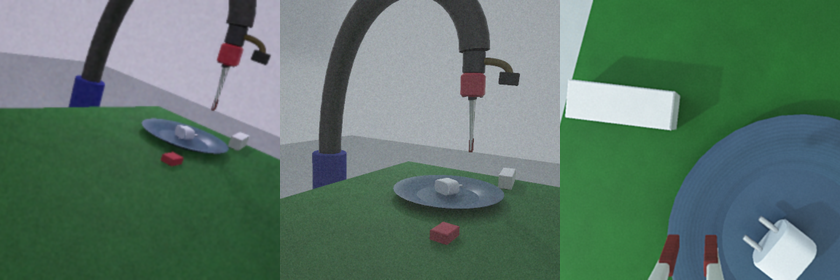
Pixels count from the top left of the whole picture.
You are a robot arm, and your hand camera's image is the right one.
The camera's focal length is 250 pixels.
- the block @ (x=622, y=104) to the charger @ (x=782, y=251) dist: 15 cm
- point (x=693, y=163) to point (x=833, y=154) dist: 11 cm
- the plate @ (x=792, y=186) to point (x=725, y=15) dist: 15 cm
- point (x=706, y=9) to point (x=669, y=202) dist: 16 cm
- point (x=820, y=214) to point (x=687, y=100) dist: 14 cm
